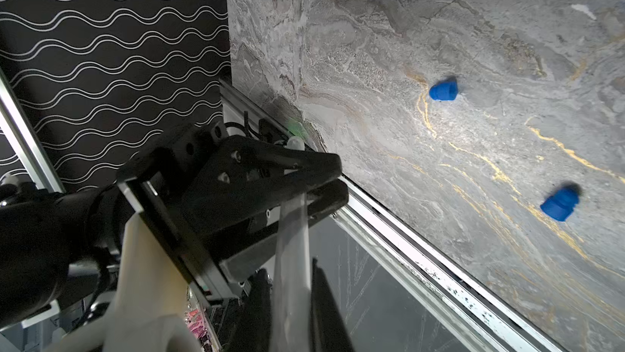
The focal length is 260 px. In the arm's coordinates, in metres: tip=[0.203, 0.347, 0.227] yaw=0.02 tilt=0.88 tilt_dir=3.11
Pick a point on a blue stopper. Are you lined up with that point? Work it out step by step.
Blue stopper: pixel (556, 207)
Spot straight below the gripper: (494, 132)
Error right in the picture ≈ 0.053 m
Error up in the picture ≈ -0.037 m
Picture right, in the arm's axes = (cos(yaw), sin(yaw)) = (cos(0.02), sin(0.02)) = (1.000, 0.020)
Picture up, in the arm's axes = (-sin(yaw), cos(yaw)) = (-0.020, 1.000)
Move = error right × picture right + error up × picture up = 0.053 × (1.000, 0.020) + (-0.037) × (-0.020, 1.000) = (0.054, -0.036) m
New position = tip + move = (0.203, 0.347) + (0.054, -0.036) = (0.257, 0.311) m
Length of the move = √(0.054² + (-0.036)²) = 0.065 m
Lined up (within 0.02 m)? 0.065 ≥ 0.02, so no
